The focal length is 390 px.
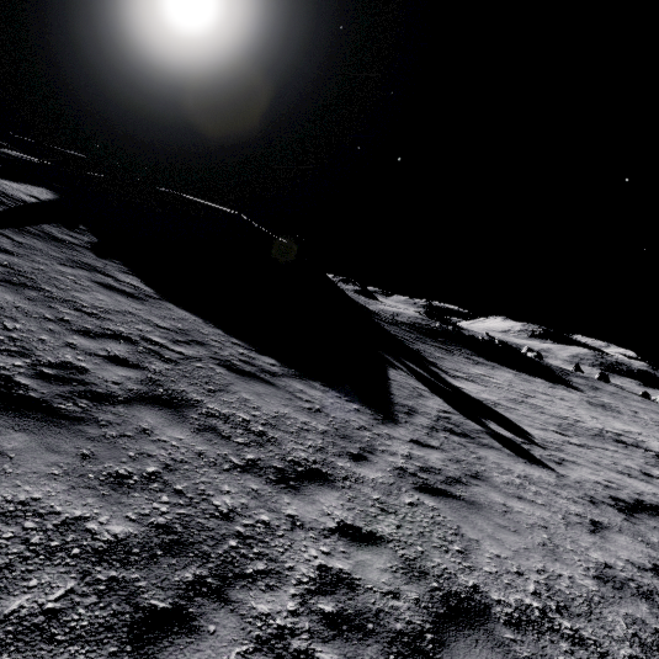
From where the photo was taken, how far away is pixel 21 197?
15158 mm

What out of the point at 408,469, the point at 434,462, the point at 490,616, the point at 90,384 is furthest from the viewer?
the point at 434,462

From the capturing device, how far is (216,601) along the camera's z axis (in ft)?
9.60

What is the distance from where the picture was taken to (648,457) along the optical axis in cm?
1679

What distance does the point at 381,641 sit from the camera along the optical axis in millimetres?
3208

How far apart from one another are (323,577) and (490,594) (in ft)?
6.54

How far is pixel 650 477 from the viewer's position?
13.5 m

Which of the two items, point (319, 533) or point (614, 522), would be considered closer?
point (319, 533)

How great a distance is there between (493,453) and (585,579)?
4.08m

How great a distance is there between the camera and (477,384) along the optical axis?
20693 mm

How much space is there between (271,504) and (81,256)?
9.89 metres

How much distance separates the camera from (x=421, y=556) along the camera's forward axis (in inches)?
178

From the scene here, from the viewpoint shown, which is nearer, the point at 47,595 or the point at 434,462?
the point at 47,595

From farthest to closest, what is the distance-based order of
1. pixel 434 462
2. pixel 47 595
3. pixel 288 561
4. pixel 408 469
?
pixel 434 462 → pixel 408 469 → pixel 288 561 → pixel 47 595

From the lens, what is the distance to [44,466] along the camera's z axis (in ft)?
11.0

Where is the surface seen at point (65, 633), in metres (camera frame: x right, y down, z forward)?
(-1.55, 1.78, 2.29)

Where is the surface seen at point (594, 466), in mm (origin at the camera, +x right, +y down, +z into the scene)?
(7766, 4021, 12227)

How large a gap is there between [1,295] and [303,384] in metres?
5.70

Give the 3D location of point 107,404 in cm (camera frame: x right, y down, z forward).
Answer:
(-268, 91, 465)

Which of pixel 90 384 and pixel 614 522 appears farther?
pixel 614 522

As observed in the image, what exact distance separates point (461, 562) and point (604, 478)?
8879 millimetres

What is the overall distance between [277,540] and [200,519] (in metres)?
0.77

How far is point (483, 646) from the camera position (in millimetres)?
3603
